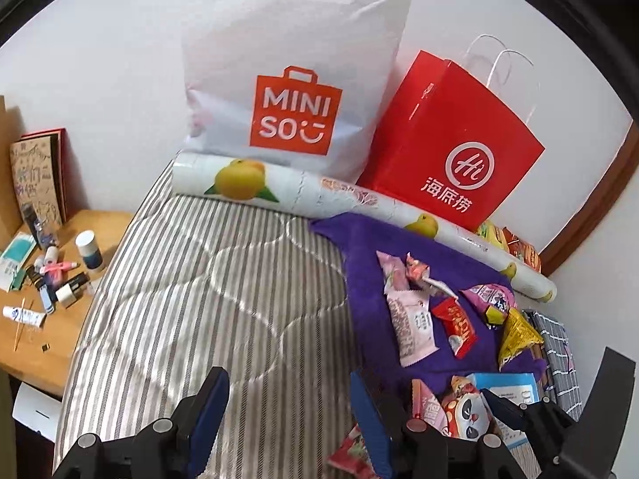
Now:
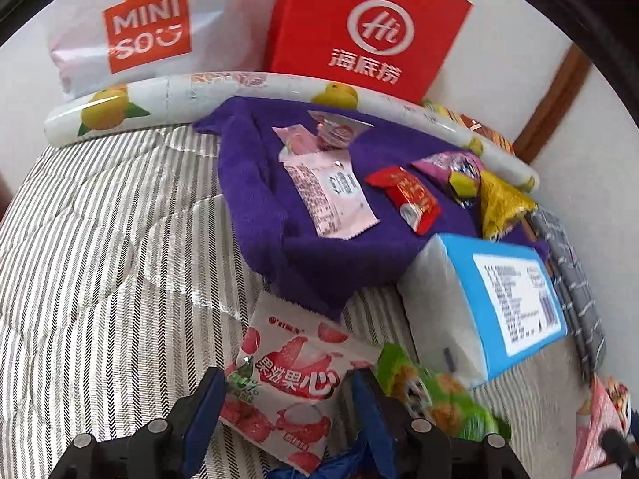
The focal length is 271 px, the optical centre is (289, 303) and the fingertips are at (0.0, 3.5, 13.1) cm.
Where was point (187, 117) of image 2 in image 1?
[308, 214]
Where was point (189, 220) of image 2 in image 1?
[317, 327]
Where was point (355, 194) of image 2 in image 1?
[428, 330]
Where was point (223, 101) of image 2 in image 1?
[342, 212]
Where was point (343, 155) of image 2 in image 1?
[424, 295]
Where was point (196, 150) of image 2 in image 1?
[314, 253]
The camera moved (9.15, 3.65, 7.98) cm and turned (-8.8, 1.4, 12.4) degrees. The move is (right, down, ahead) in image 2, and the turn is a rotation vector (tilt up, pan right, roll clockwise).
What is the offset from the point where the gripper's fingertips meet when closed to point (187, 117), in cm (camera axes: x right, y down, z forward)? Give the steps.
Match in image 1: (308, 214)
Lens distortion: too large to triangulate
Depth by eye ≈ 21.8 cm
Right of the camera ≈ -10.5 cm
Down from the camera ≈ -19.4 cm
Offset = (right, down, depth) − fingertips = (-10.5, -19.4, 21.8) − (0.0, 3.5, 13.1) = (-10.5, -22.9, 8.7) cm
If I closed now, would that point be between the fingertips? no
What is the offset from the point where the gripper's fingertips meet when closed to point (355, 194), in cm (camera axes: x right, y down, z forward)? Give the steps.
Match in image 1: (428, 330)
Lens distortion: too large to triangulate
Depth by eye ≈ 18.1 cm
Right of the camera ≈ 4.8 cm
Down from the camera ≈ -7.9 cm
Offset = (right, down, depth) − fingertips = (4.8, -7.9, 18.1) − (0.0, 3.5, 13.1) = (4.8, -11.4, 5.0) cm
If I closed now, would that point be between the fingertips? no
